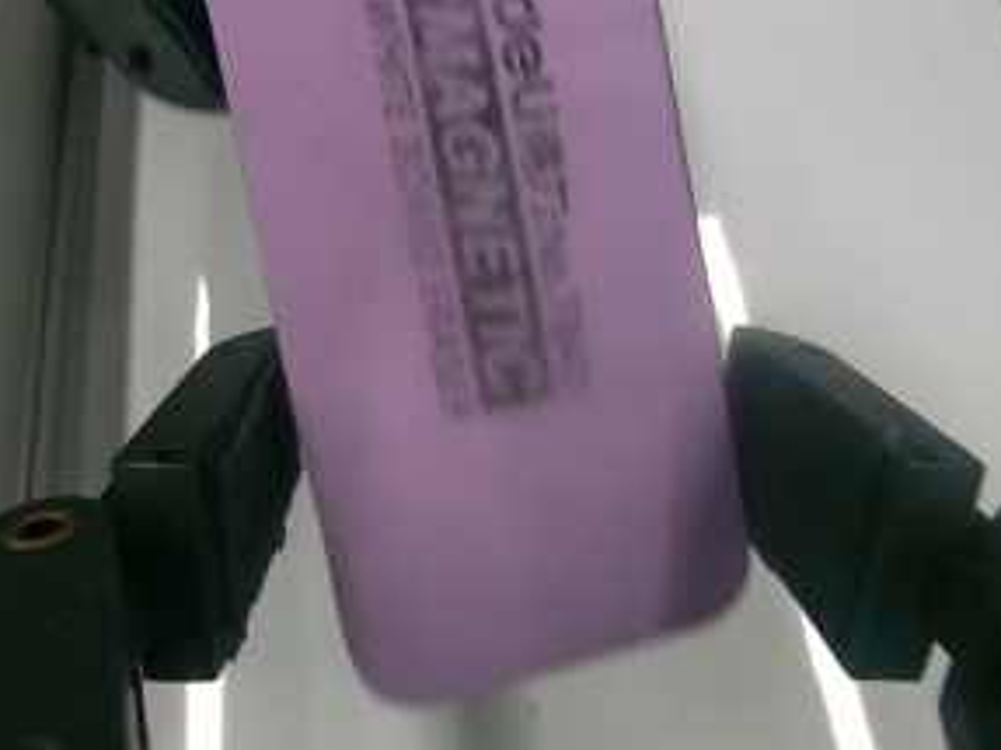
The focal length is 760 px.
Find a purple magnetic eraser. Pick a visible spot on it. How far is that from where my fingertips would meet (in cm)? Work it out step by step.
Where the fingertips would meet: pixel (508, 417), depth ≈ 11.2 cm
Purple magnetic eraser: pixel (448, 75), depth ≈ 7.4 cm
Ahead = object depth - fingertip depth = 7.4 - 11.2 = -3.8 cm
Right of the fingertips ≈ -0.9 cm
Down from the fingertips ≈ -3.6 cm
Straight-line distance = sqrt(ahead^2 + right^2 + down^2) = sqrt((-3.8)^2 + (-0.9)^2 + (-3.6)^2) = 5.3 cm
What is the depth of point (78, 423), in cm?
18.4
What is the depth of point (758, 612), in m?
0.16
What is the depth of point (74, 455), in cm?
18.0
